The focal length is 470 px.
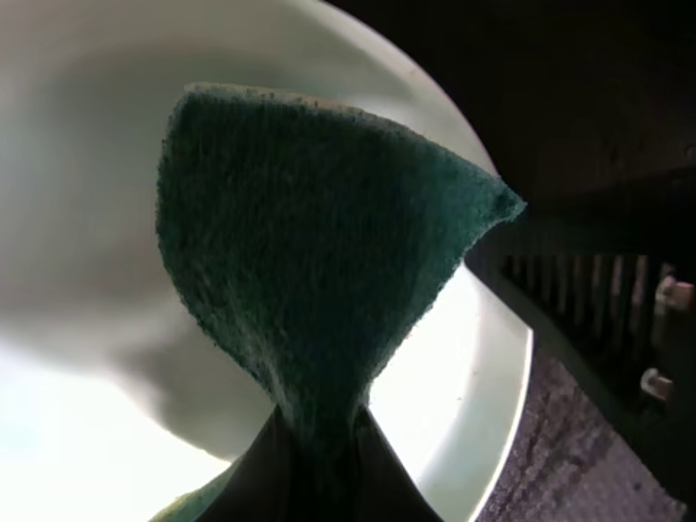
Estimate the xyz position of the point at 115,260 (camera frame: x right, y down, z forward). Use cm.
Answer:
(-6.2, 0.0, 12.1)

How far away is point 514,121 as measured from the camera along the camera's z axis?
0.507 ft

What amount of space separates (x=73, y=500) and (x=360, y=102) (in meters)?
0.136

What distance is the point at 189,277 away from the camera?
3.28 inches

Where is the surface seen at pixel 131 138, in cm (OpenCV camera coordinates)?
(-5.7, -3.2, 12.0)

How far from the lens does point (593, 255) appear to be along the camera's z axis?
10.7cm

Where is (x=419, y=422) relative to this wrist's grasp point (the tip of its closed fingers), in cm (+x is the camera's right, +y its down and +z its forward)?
(2.9, 1.8, 5.7)

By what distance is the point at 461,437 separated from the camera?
0.498ft

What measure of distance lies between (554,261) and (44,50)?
5.25 inches

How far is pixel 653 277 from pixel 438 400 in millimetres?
79

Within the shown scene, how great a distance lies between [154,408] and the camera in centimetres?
12.8

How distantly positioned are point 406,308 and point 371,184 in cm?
2.2

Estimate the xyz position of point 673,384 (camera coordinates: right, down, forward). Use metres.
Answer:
(0.058, 0.022, 0.086)

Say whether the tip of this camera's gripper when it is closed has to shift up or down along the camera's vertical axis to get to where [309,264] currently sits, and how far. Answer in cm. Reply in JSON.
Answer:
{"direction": "up", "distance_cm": 3.3}

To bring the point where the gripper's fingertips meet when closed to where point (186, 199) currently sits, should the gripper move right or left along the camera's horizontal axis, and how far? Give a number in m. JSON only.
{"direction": "left", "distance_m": 0.022}

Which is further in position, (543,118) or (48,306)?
(543,118)

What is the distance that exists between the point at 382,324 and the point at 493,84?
0.105m

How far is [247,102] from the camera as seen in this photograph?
78 mm

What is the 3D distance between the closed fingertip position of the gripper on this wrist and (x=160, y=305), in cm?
5.9

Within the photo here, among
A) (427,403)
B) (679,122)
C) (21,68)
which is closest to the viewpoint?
(21,68)

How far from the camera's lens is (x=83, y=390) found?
0.122 m

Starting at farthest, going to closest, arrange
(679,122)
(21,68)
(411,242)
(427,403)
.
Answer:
(679,122), (427,403), (21,68), (411,242)

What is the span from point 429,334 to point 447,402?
0.93 inches

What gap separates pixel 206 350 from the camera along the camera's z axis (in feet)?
0.429

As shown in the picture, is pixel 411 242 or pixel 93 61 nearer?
pixel 411 242

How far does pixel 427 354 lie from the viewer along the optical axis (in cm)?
15.0

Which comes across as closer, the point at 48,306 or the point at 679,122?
the point at 48,306
